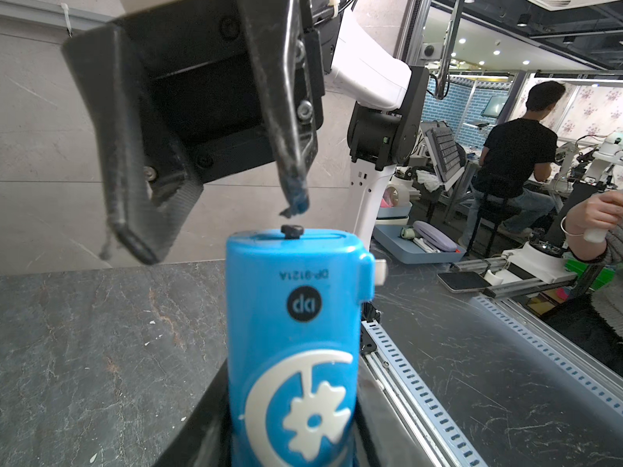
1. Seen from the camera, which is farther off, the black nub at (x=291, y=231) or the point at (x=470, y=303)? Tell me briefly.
The point at (x=470, y=303) is the more distant one.
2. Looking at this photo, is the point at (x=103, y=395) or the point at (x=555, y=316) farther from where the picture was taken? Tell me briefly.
The farther one is the point at (x=555, y=316).
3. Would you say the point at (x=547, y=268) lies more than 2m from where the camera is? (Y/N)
N.
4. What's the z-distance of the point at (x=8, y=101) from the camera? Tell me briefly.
The point at (x=8, y=101) sits about 0.43m away.
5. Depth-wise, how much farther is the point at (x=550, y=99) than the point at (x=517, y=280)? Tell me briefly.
1.14m farther.
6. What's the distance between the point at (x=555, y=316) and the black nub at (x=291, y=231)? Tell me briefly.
Around 1.05m.
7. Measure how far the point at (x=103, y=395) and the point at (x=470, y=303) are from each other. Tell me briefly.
The distance is about 0.82m.
